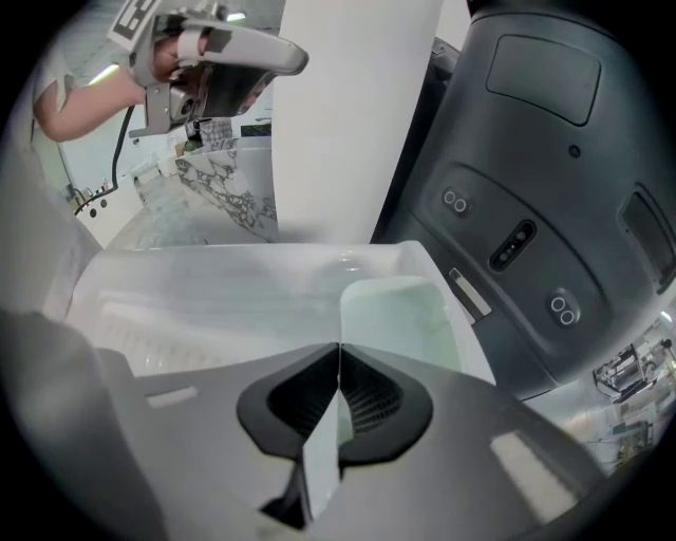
Tell me how far into the scene pixel (286, 163) sits, measured from the camera. -> 24.6 cm
How far off is pixel (454, 262) from whoever took this picture? -> 26.9 cm
Pixel (339, 237) — depth? -> 38.7 cm
